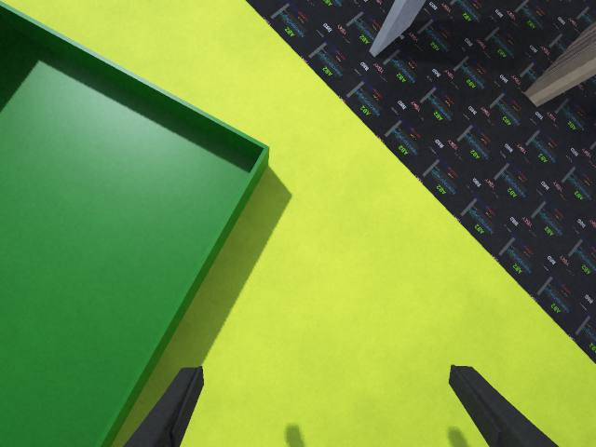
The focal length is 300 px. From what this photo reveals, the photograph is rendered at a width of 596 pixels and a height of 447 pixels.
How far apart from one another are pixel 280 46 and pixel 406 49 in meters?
1.330

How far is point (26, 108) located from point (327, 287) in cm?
22.5

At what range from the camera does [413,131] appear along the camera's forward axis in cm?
126.1

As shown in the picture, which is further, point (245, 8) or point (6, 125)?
point (245, 8)

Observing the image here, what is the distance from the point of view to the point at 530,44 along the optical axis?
4.533 ft

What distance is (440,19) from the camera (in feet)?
4.402

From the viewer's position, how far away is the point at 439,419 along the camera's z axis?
0.670 ft

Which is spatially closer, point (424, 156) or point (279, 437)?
point (279, 437)

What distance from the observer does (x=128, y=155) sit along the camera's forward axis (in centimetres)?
19.8

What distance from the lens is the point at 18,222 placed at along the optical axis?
0.186 meters

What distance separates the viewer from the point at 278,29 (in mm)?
1245

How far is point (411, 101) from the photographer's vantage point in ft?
4.188

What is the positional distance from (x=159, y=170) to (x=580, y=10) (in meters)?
2.122

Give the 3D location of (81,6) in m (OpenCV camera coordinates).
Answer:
(-0.148, -0.148, 0.209)

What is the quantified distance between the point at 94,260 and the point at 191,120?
0.106 m

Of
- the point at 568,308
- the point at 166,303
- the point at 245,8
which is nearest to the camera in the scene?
the point at 166,303

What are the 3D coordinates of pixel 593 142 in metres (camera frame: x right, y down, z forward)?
(1.319, -0.359, 1.359)
